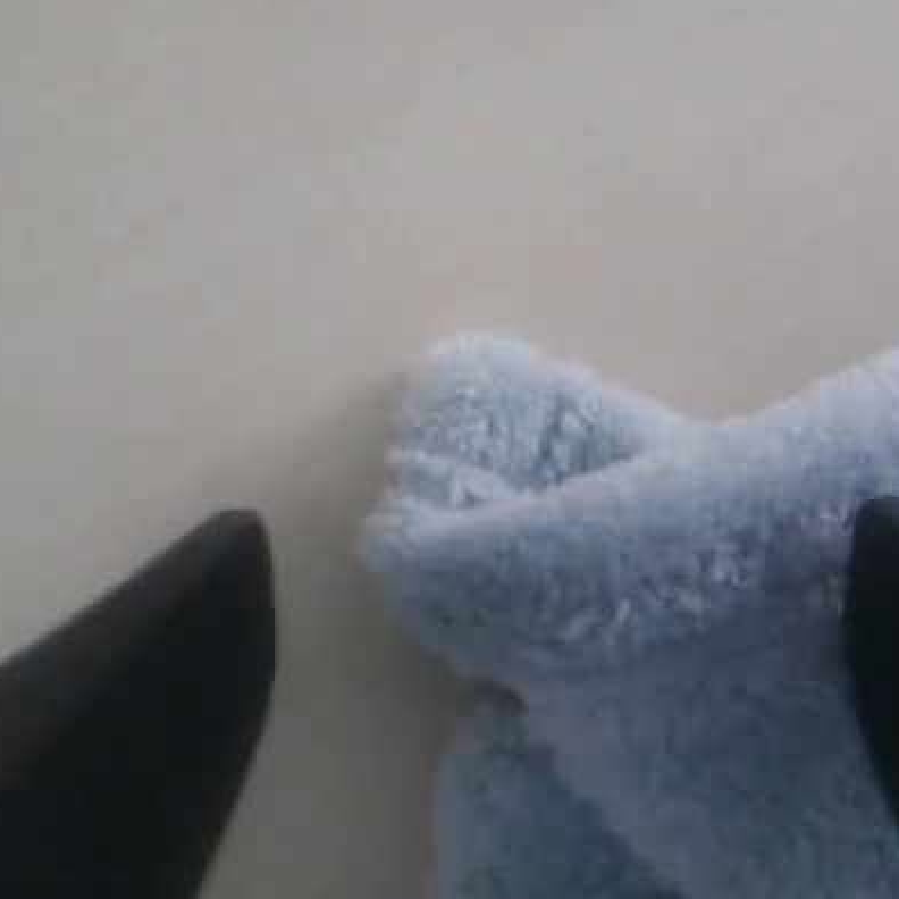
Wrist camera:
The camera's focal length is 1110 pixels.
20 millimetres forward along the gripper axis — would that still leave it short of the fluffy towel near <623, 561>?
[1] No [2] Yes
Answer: [1] No
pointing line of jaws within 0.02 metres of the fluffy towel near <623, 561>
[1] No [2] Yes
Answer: [2] Yes
